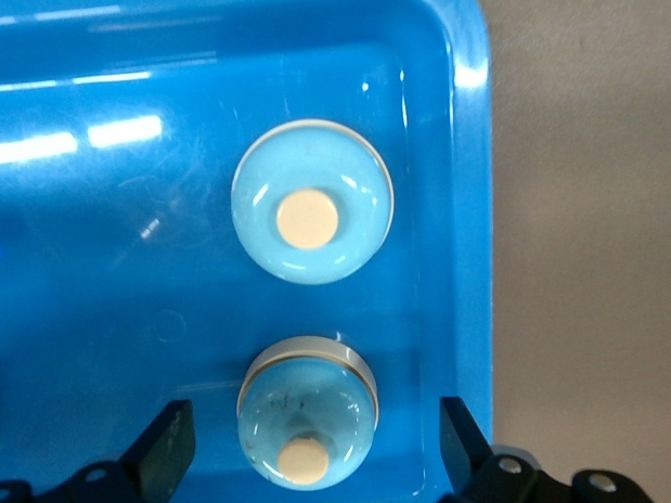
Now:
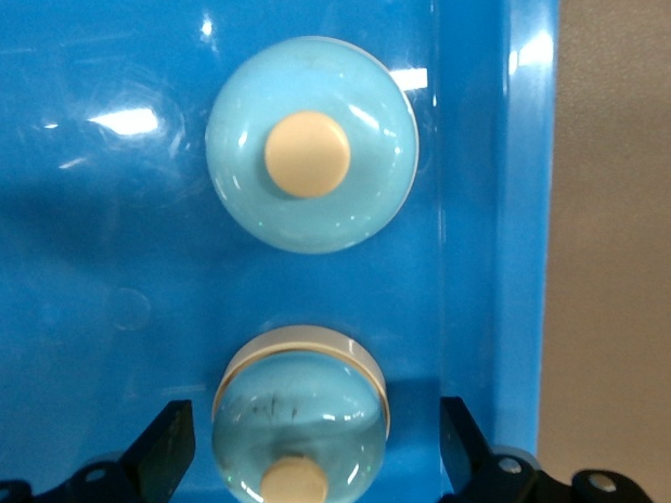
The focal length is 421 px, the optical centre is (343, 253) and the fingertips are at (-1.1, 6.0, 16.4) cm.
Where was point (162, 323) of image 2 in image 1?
[195, 335]
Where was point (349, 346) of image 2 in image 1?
[346, 353]
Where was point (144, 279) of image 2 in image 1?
[181, 302]
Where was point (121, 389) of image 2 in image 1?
[161, 386]
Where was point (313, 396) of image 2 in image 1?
[317, 392]
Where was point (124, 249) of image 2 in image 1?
[164, 279]
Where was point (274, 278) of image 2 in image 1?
[285, 298]
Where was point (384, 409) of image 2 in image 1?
[373, 401]
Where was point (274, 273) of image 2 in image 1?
[285, 295]
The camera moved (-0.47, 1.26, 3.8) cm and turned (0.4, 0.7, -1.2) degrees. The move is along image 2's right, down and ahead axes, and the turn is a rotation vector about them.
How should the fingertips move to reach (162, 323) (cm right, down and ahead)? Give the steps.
Match in image 1: (195, 335)
Lens distortion: small
Without the rotation = (195, 335) rotated by (-0.4, -0.7, 1.2) degrees = (187, 335)
Parallax in x = 187 - 162 = 25 px
Pixels from centre = 187 - 343 = -156 px
Depth = (focal length * move right - pixels from centre * move ahead) / parallax = (421 * (-0.47) - (-156) * 3.8) / 25 = (-197.87 - (-592.8)) / 25 = 394.93 / 25 = 15.8 cm
Right of the camera = (x - centre x) * depth / focal length = (162 - 343) * 15.8 / 421 = -6.8 cm
Down from the camera = (y - centre y) * depth / focal length = (323 - 253) * 15.8 / 421 = 2.6 cm
From the fingertips = (right, down, depth) - fingertips = (-6.8, 2.6, 15.8) - (-1.1, 6.0, 16.4) = (-5.7, -3.4, -0.6) cm
Between the fingers? no
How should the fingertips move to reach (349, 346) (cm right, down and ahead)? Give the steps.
Match in image 1: (346, 353)
Lens distortion: small, but the shift is too small to rely on once the turn is undone
Estimated depth ≈ 14.8 cm
Right of the camera = (x - centre x) * depth / focal length = (349 - 343) * 14.8 / 421 = 0.2 cm
Down from the camera = (y - centre y) * depth / focal length = (346 - 253) * 14.8 / 421 = 3.3 cm
From the fingertips = (right, down, depth) - fingertips = (0.2, 3.3, 14.8) - (-1.1, 6.0, 16.4) = (1.3, -2.7, -1.6) cm
Between the fingers? no
